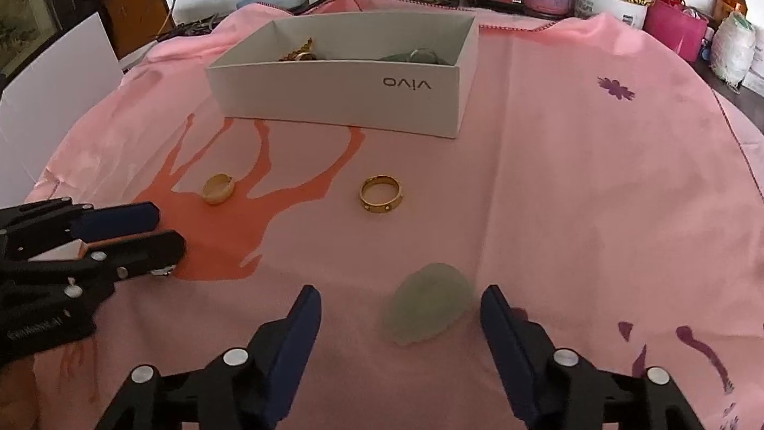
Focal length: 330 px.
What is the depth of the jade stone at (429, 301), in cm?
13.2
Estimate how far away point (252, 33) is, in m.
0.235
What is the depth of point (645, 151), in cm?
17.1
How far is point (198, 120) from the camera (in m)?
0.239
